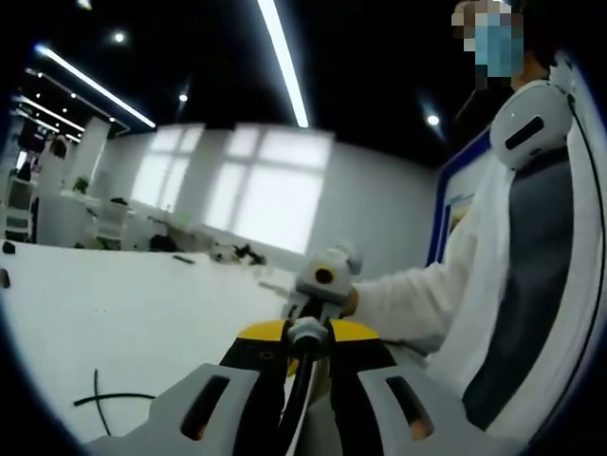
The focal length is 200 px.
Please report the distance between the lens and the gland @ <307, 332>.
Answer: 0.3ft
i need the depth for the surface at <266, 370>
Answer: 0.2ft
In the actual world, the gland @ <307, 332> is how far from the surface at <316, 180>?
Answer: 8.5ft
